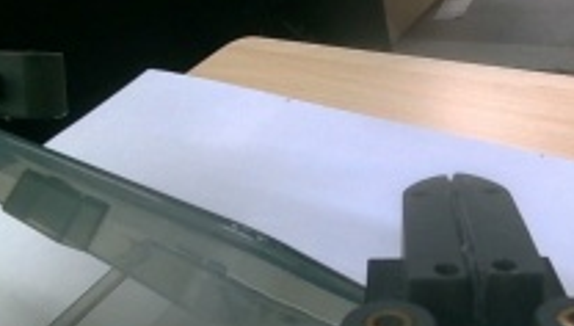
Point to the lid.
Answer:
[92,214]

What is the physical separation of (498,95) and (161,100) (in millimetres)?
273

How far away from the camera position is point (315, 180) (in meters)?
0.356

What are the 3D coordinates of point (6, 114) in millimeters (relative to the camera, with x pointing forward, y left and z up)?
(233, 96, 17)

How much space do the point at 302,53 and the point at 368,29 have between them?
0.830 m

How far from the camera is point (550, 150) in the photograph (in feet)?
1.093

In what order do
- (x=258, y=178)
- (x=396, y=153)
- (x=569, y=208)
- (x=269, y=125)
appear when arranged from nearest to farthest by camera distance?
(x=569, y=208) → (x=396, y=153) → (x=258, y=178) → (x=269, y=125)

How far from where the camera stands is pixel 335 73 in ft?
1.642

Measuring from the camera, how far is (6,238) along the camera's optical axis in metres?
0.433

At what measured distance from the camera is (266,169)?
0.385 meters

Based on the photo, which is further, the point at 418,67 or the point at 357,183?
the point at 418,67

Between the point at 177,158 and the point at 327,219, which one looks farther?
the point at 177,158

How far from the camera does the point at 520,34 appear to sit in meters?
1.684

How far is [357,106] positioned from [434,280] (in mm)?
380

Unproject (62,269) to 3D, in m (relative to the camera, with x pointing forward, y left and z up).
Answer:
(0.381, 0.130, -0.064)

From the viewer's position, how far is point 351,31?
1.310 meters

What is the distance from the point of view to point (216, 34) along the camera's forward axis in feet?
3.592

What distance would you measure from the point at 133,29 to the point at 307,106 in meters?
0.631
